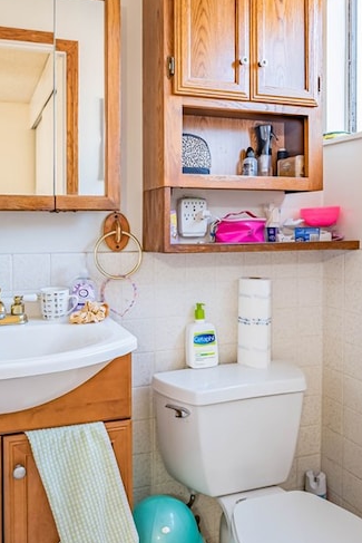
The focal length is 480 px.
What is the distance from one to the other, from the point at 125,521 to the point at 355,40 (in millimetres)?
1864

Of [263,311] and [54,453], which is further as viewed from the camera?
[263,311]

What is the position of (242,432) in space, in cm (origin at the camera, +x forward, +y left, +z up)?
(151, -18, -48)

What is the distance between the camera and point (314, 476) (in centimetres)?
195

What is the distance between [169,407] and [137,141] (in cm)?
88

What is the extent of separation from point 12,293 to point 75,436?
0.52 metres

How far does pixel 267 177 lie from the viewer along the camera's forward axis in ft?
5.32

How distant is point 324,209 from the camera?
184 cm

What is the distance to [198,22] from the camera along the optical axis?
4.77 feet

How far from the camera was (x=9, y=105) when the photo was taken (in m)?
1.40

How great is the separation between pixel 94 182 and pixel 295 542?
115 centimetres

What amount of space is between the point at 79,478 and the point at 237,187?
3.20 feet

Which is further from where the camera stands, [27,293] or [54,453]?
[27,293]

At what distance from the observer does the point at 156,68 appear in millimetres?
1479

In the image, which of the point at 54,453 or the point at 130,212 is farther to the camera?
the point at 130,212

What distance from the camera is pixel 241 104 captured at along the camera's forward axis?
155 cm

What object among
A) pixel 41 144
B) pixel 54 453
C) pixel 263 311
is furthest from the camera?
pixel 263 311

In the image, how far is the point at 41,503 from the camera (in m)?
1.20

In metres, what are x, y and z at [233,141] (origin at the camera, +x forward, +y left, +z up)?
(1.73, -0.19, 0.48)

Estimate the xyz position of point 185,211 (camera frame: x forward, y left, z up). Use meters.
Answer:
(1.64, -0.01, 0.21)

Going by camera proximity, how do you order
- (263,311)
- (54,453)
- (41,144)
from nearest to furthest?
(54,453), (41,144), (263,311)

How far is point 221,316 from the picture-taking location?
178 cm

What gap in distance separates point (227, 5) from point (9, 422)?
1.37 meters
